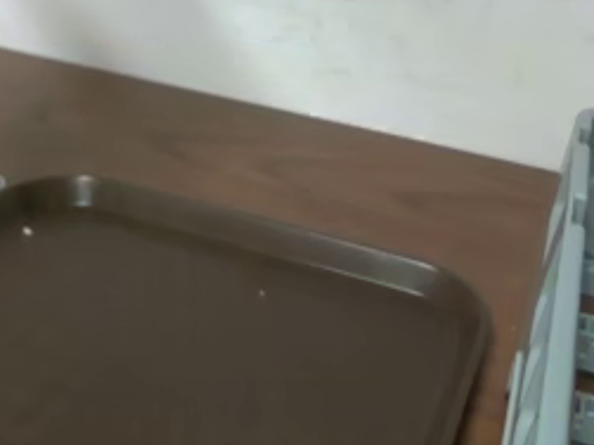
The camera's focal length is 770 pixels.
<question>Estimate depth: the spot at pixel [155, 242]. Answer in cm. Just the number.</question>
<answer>46.7</answer>
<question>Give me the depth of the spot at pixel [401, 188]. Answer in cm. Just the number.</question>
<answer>55.6</answer>
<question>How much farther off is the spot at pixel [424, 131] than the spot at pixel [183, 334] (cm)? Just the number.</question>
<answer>23.9</answer>
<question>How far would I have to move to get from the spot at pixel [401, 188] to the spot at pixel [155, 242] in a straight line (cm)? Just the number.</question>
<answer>18.7</answer>
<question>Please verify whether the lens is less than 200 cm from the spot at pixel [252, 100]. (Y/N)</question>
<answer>Y</answer>
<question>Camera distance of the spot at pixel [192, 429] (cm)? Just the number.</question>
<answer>33.6</answer>
